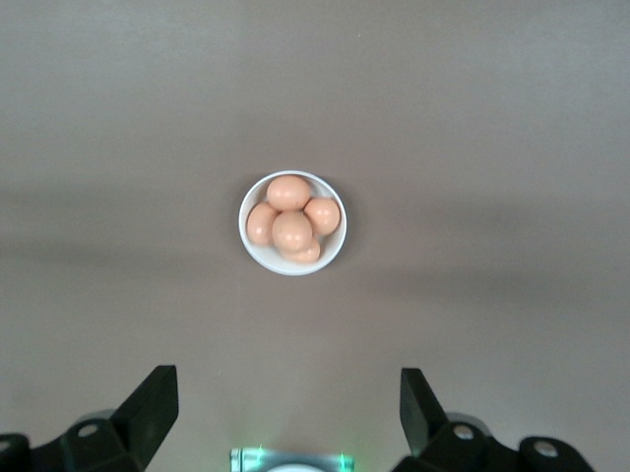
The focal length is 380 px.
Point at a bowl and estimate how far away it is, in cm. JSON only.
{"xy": [268, 256], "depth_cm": 44.2}
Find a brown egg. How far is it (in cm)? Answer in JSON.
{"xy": [287, 191], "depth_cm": 40.6}
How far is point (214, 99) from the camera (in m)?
0.426
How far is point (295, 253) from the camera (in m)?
0.423
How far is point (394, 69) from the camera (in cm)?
40.8
